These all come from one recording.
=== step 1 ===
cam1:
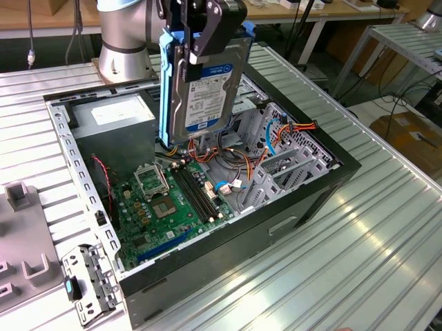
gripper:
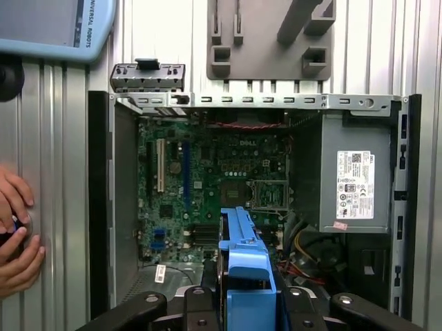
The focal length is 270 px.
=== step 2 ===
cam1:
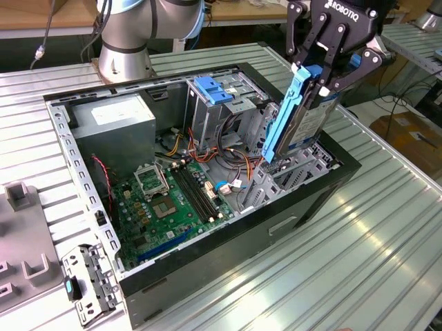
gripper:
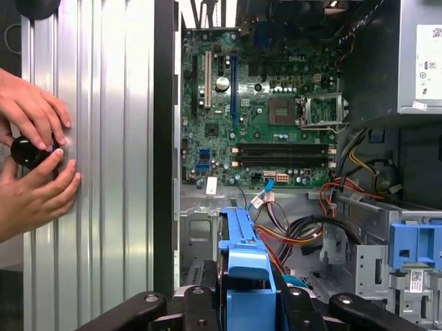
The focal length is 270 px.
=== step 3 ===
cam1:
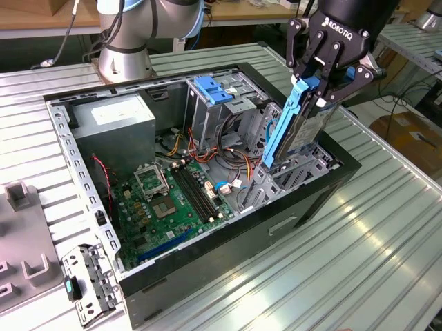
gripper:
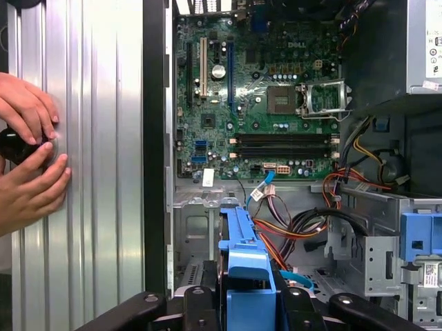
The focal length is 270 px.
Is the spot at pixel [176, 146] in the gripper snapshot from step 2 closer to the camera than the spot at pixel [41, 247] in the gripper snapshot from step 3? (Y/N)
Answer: Y
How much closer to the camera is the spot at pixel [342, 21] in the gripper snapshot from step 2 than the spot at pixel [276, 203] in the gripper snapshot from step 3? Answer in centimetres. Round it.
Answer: 8
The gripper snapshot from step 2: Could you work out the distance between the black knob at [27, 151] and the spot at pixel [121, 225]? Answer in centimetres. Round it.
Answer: 18
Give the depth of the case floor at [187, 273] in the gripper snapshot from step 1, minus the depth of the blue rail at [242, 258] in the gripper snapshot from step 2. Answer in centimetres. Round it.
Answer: 33
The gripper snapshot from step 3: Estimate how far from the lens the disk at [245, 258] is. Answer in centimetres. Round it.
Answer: 12
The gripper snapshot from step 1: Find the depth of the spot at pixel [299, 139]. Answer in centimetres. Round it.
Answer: 40
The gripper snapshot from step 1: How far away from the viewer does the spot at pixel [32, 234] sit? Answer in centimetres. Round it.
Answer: 48
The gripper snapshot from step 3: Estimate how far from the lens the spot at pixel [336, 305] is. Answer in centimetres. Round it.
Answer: 10
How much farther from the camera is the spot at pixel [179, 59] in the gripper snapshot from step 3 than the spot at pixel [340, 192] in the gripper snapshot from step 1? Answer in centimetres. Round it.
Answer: 10
